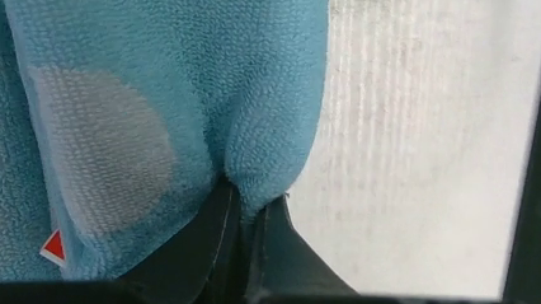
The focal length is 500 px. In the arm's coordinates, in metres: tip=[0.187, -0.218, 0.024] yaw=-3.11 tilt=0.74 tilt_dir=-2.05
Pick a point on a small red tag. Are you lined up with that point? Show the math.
Small red tag: at (53, 247)
Spot straight below the gripper: (232, 179)
Error right in the image ≈ -0.055 m
Error up in the image ≈ -0.009 m
Image right, in the arm's axes = (cos(yaw), sin(yaw)) = (cos(-3.11), sin(-3.11)) = (-1.000, -0.032)
Image up, in the arm's axes = (-sin(yaw), cos(yaw)) = (0.032, -1.000)
Move = error right × image right + error up × image up = -0.055 × (-1.000, -0.032) + (-0.009) × (0.032, -1.000) = (0.055, 0.011) m
Goal = tip + move = (0.187, -0.218) + (0.055, 0.011) = (0.242, -0.207) m
Length of the move = √(0.055² + 0.011²) = 0.056 m
Lined up (within 0.02 m)? 0.056 ≥ 0.02, so no
